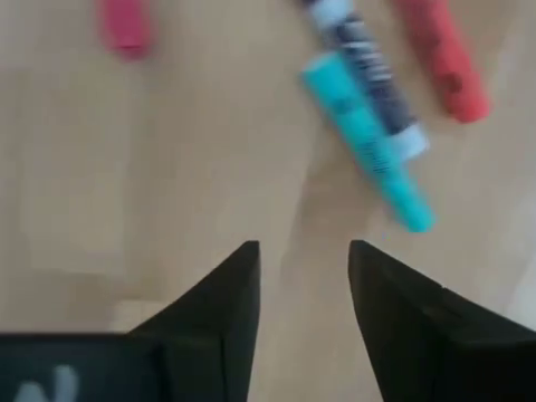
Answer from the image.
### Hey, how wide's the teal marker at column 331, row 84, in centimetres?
1.8 centimetres

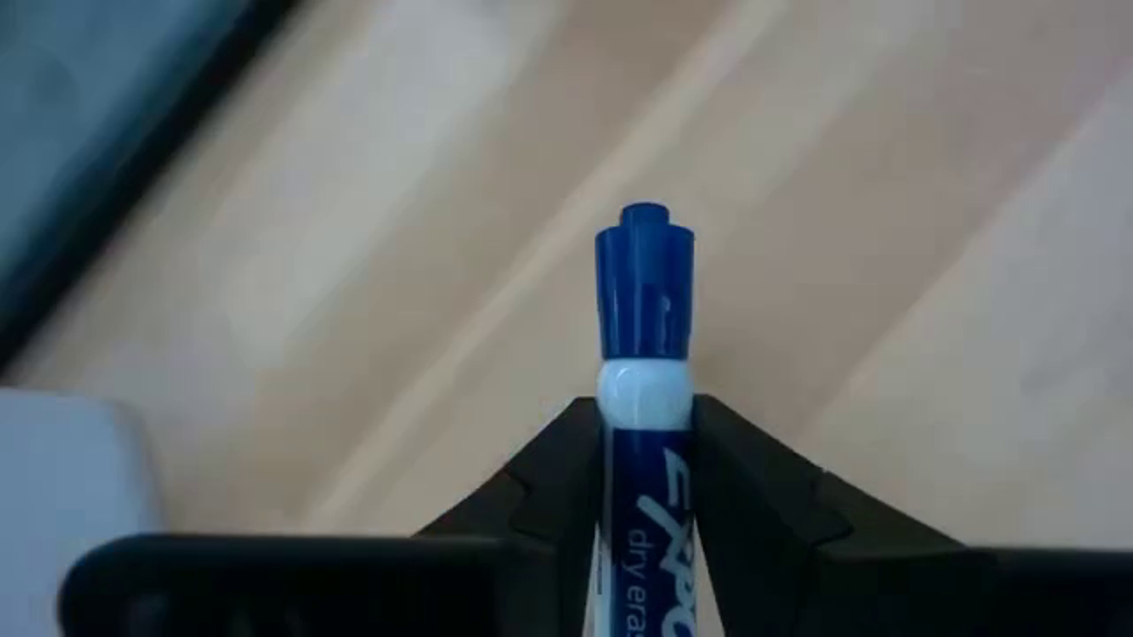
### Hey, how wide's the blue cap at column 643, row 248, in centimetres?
1.6 centimetres

